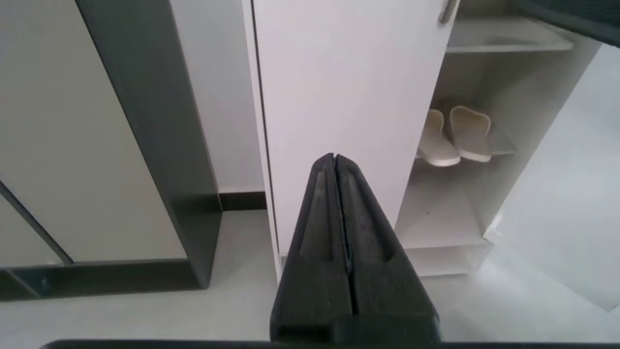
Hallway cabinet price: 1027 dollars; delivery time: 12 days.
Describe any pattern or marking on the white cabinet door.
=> The white cabinet door is plain, with no pattern on it.
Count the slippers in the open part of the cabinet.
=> There are two slippers.
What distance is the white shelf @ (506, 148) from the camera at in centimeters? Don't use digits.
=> sixty-two centimetres
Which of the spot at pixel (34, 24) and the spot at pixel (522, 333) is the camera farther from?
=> the spot at pixel (522, 333)
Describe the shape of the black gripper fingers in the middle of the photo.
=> They are long and taper to a narrow tip.
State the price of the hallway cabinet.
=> 1027 dollars
